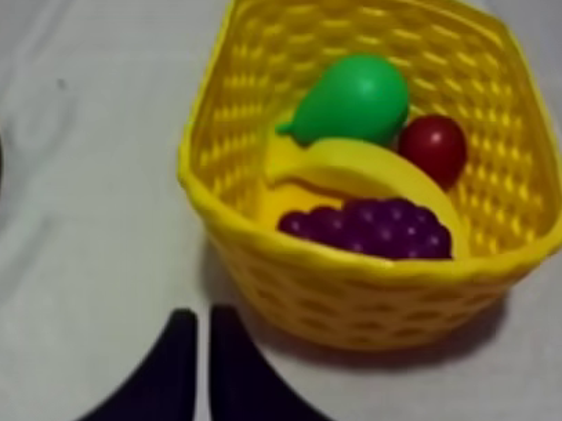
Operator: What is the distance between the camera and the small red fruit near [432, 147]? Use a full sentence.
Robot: The small red fruit near [432, 147] lies at roughly 323 millimeters from the camera.
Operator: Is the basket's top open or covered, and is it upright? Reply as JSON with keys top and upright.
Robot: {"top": "open", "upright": true}
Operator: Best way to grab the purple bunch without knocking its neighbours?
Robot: Come from above, grip gently
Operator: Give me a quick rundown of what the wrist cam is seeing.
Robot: A woven-look yellow basket sits on a pale cloth-like surface with toy-looking fruit inside: a green pear shape, a round red one, a banana and a purple grape bunch. Dark gripper fingers show at the bottom edge, and part of something dark is just visible at the left edge.
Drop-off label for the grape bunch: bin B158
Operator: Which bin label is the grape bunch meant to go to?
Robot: The grape bunch goes to bin B158.
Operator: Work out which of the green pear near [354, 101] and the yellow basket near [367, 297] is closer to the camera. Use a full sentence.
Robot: Checking the green pear near [354, 101] against the yellow basket near [367, 297], the one with less depth is the yellow basket.
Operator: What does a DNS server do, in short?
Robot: Translates domain names to IP addresses
